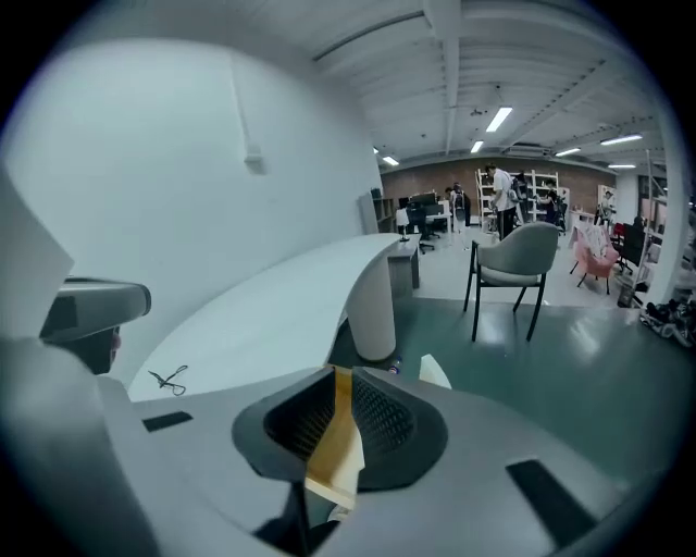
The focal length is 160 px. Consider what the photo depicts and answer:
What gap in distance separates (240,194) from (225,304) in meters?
0.517

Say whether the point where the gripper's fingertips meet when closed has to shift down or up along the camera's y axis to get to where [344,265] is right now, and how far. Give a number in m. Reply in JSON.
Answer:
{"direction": "up", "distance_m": 0.121}

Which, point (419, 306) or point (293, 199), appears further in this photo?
point (419, 306)

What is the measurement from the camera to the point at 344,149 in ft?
4.261

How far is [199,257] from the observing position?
0.520m

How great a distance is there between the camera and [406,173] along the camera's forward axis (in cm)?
483.2

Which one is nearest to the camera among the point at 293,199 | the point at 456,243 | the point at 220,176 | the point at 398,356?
the point at 220,176

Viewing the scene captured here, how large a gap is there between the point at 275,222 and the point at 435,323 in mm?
1327

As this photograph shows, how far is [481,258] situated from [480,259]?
0.038 ft

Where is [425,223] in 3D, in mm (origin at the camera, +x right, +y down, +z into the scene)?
(1795, -1398, 3297)

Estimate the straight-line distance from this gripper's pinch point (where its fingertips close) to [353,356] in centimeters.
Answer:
113.6

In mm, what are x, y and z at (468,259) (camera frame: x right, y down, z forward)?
(2291, -510, 2623)

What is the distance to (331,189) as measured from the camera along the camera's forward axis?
3.861 ft

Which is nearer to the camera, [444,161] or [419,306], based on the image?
[419,306]

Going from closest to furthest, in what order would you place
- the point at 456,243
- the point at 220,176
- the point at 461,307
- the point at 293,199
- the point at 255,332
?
1. the point at 255,332
2. the point at 220,176
3. the point at 293,199
4. the point at 461,307
5. the point at 456,243

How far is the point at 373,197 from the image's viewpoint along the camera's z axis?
5.544ft

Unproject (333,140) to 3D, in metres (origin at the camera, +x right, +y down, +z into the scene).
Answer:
(-0.093, -1.258, 1.150)

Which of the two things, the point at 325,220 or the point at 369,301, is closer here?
the point at 369,301

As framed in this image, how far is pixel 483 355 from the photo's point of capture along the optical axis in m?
0.832

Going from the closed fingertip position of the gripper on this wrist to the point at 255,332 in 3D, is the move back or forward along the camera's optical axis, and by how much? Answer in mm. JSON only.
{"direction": "forward", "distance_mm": 189}

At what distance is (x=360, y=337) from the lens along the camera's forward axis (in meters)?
0.991

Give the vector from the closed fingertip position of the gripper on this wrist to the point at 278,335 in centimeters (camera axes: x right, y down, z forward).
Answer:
(-10.7, 3.2, 16.6)

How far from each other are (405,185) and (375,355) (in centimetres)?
593.3

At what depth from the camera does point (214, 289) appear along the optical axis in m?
0.578

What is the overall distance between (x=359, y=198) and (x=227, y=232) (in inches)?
52.43

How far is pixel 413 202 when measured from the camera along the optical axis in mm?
3170

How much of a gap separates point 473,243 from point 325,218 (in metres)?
1.014
